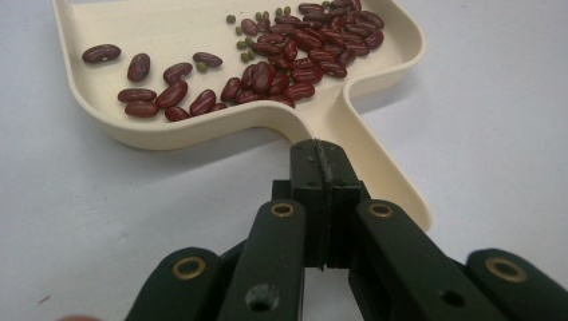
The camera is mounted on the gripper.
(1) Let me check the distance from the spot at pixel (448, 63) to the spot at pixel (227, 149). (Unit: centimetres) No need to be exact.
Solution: 15 cm
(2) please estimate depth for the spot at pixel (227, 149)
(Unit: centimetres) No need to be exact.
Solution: 13 cm
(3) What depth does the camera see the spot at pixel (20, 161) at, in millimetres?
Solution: 110 mm
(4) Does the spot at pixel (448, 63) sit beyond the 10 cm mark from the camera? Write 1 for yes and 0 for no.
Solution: 1
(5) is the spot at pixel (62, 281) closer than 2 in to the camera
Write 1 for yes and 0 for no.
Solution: 0
